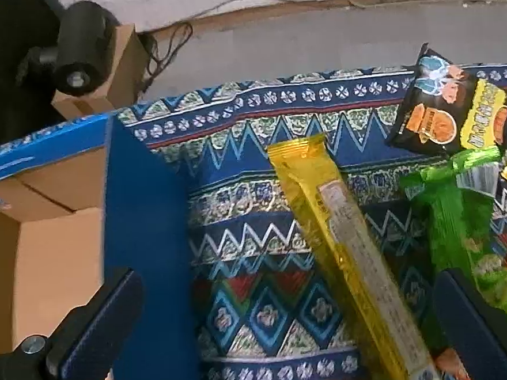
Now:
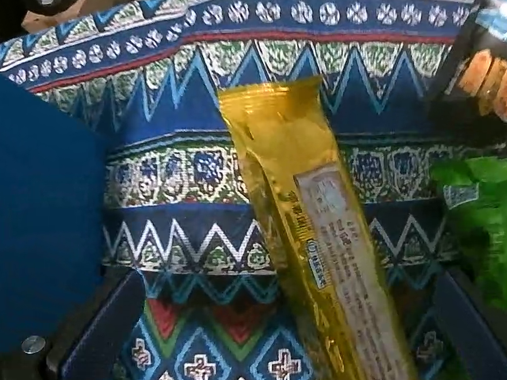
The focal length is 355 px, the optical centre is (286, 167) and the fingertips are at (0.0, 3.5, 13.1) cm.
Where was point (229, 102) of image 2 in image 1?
[272, 152]
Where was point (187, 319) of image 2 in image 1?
[258, 283]
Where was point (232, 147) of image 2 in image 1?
[276, 179]
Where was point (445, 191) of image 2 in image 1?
[406, 191]
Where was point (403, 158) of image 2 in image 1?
[379, 176]
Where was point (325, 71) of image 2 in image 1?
[326, 130]
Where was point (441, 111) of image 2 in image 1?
[399, 144]
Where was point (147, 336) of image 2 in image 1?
[228, 304]
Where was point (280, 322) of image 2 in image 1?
[316, 280]
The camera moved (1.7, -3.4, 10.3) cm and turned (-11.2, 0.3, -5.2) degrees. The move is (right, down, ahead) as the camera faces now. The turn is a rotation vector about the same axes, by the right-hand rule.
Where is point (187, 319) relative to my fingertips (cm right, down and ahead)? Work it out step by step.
Same point in image 1: (258, 283)
Lens distortion: noticeable, but triangulation still works here
Without the rotation = (258, 283) rotated by (11.2, -0.3, 5.2) degrees = (250, 207)
Shift in y = 207 − 319 = -112 px
Pixels from centre = 207 − 167 = 40 px
Depth = (focal length × move down − pixels from centre × move ahead) / shift = (355 × (-3.4) − 40 × 10.3) / (-112) = (-1207 − 412) / (-112) = -1619 / (-112) = 14.5 cm
Right of the camera ≈ -4.5 cm
Down from the camera ≈ 6.8 cm
Offset = (right, down, depth) − fingertips = (-4.5, 6.8, 14.5) − (0.0, 3.5, 13.1) = (-4.5, 3.3, 1.4) cm
Is that point where the fingertips would close? no
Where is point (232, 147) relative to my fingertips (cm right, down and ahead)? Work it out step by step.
Same point in image 1: (276, 179)
Lens distortion: small
Without the rotation = (276, 179) rotated by (11.2, -0.3, 5.2) degrees = (276, 108)
Shift in x = 276 − 232 = 44 px
Pixels from centre = 276 − 286 = -10 px
Depth = (focal length × move right − pixels from centre × move ahead) / shift = (355 × 1.7 − (-10) × 10.3) / 44 = (603.5 − (-103)) / 44 = 706.5 / 44 = 16.1 cm
Right of the camera = (x − centre x) × depth / focal length = (232 − 286) × 16.1 / 355 = -2.4 cm
Down from the camera = (y − centre y) × depth / focal length = (147 − 167) × 16.1 / 355 = -0.9 cm
Offset = (right, down, depth) − fingertips = (-2.4, -0.9, 16.1) − (0.0, 3.5, 13.1) = (-2.4, -4.4, 3.0) cm
Is that point where the fingertips would close? no
